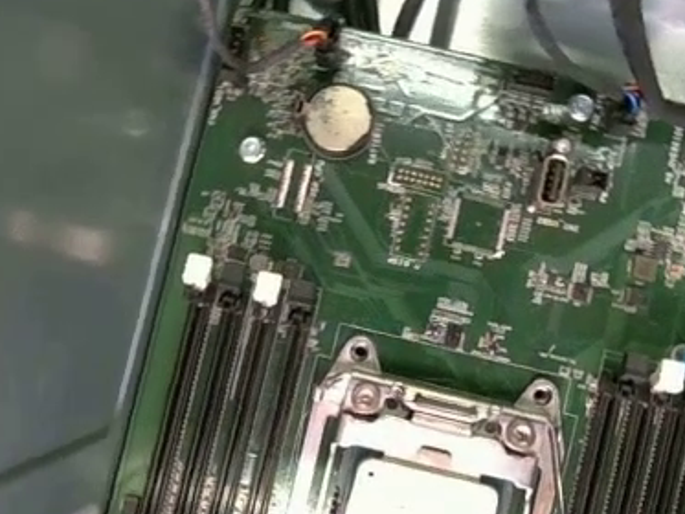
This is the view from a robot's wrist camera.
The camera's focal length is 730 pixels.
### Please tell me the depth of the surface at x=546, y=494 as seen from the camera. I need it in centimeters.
21.0 cm.

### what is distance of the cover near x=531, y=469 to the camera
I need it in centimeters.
20.6 cm.

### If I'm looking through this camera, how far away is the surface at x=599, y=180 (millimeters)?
212 mm.

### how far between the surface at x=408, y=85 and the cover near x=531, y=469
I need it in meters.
0.120 m.

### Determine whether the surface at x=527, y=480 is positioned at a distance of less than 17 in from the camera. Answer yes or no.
Yes.

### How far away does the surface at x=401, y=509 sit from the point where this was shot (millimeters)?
206 mm.

